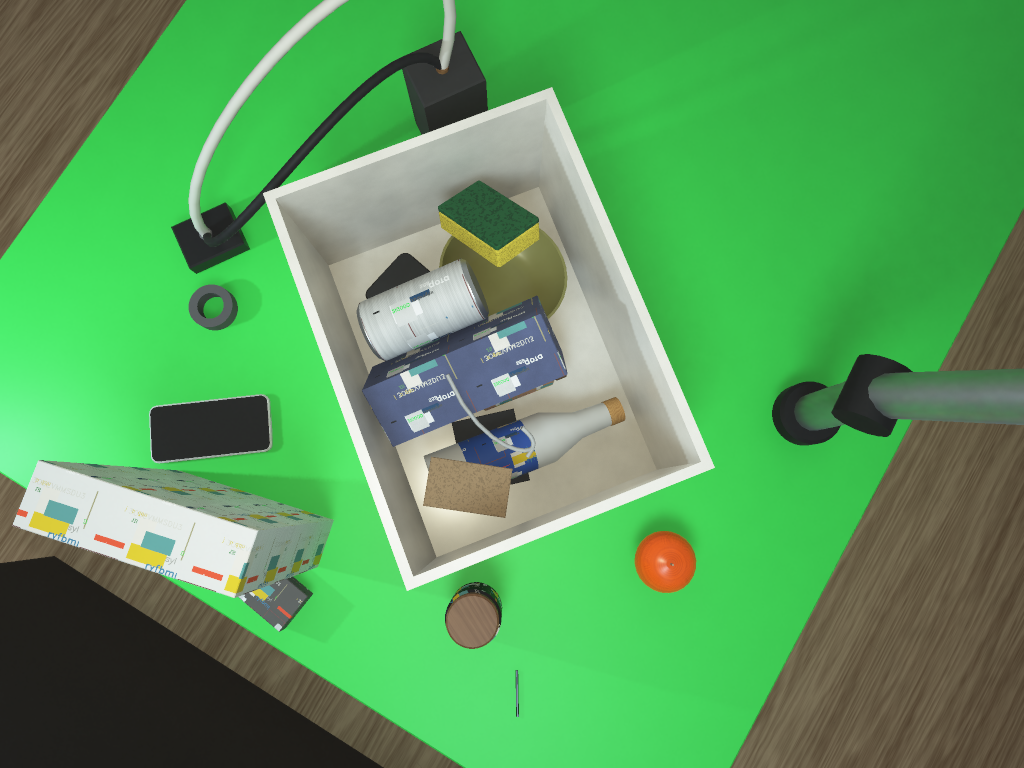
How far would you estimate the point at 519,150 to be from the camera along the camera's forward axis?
843 millimetres

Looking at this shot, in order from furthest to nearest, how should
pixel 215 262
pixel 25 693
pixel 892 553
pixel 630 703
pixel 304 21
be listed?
1. pixel 892 553
2. pixel 25 693
3. pixel 215 262
4. pixel 630 703
5. pixel 304 21

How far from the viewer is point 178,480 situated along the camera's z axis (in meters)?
0.814

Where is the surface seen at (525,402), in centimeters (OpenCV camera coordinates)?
(1.6, 2.2, 92.8)

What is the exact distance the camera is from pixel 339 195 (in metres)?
0.783

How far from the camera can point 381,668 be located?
0.887 metres

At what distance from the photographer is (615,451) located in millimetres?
920

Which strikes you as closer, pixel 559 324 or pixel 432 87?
pixel 432 87

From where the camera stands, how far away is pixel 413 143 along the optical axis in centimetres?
74.6

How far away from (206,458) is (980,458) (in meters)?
1.439

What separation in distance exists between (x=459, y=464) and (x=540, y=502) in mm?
166

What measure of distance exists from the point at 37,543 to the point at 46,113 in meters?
0.900

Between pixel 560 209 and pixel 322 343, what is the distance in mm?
333

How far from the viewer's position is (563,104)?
3.238 feet

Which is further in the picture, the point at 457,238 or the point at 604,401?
the point at 604,401

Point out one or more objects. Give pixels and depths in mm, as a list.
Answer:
- can (422, 310): 757 mm
- box (173, 524): 638 mm

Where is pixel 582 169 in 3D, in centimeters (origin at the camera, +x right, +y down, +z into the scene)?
(6.8, -20.8, 74.3)

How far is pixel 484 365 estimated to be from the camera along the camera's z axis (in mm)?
759
